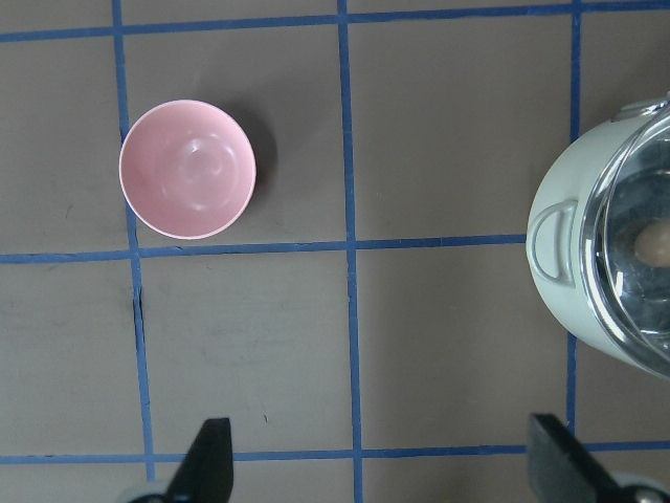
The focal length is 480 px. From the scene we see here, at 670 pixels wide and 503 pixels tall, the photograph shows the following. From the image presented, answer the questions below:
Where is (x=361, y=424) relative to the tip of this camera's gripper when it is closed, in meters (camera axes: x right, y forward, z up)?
(0.013, 0.386, -0.138)

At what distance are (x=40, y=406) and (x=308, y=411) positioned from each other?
0.310m

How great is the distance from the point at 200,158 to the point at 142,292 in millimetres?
163

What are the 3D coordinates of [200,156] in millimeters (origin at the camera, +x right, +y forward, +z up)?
(-149, 519, 101)

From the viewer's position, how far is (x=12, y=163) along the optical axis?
533 mm

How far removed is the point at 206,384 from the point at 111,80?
13.75 inches

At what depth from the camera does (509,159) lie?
0.516 m

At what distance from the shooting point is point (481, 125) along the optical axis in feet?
1.687

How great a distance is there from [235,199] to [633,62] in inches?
17.36

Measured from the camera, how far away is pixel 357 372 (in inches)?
21.34

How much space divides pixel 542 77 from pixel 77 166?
20.05 inches

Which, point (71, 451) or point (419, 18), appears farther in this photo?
point (71, 451)

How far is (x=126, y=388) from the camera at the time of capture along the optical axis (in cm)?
55.1

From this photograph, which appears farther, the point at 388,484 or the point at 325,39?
the point at 388,484

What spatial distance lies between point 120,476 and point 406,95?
0.538 meters

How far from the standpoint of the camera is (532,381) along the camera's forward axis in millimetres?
536

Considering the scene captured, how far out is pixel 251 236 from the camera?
1.745 feet

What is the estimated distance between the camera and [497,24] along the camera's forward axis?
0.505 m

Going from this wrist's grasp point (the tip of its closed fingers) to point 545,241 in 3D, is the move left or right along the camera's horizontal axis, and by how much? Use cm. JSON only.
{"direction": "right", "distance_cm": 17.0}

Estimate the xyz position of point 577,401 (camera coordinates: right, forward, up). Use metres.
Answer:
(0.264, 0.537, -0.168)

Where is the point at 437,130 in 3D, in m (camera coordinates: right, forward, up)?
(0.104, 0.516, 0.128)

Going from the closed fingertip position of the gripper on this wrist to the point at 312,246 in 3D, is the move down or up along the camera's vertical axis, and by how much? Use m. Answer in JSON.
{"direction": "up", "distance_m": 0.063}

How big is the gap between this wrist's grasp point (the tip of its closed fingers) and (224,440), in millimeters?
50

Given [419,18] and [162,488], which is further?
[162,488]

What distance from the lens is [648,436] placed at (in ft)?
1.763
